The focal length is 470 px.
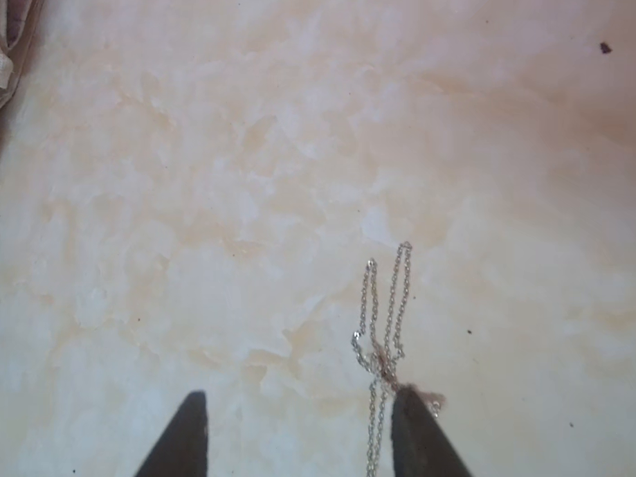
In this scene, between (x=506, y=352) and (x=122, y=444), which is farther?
(x=122, y=444)

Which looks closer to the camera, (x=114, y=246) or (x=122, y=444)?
(x=122, y=444)

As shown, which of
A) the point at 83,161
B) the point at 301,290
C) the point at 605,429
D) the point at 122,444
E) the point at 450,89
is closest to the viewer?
the point at 605,429

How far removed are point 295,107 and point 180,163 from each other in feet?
0.256

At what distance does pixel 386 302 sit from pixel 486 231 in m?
0.047

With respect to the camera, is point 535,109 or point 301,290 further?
point 301,290

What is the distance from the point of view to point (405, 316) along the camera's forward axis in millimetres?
191

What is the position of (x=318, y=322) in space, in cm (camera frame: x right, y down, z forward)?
(0.0, 3.2, 20.9)

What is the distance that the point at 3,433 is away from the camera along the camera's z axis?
30.7 centimetres

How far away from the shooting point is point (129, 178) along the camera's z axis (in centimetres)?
27.8

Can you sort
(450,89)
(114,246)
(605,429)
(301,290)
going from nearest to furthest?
(605,429) < (450,89) < (301,290) < (114,246)

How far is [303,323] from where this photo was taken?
0.213 metres

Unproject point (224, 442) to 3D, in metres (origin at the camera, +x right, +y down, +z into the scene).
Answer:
(-0.043, 0.083, 0.226)

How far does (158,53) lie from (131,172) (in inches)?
2.88

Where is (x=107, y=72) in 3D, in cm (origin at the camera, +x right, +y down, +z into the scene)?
(-14.6, -10.8, 30.3)

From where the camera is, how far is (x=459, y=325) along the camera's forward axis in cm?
18.2

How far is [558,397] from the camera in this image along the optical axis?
166 mm

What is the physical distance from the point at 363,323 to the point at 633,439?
0.091m

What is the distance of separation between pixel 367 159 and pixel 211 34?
12.9cm

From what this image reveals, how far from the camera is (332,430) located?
202 millimetres

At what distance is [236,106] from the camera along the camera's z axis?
9.62 inches

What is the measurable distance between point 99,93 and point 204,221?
0.450ft

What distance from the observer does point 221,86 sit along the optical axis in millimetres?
251
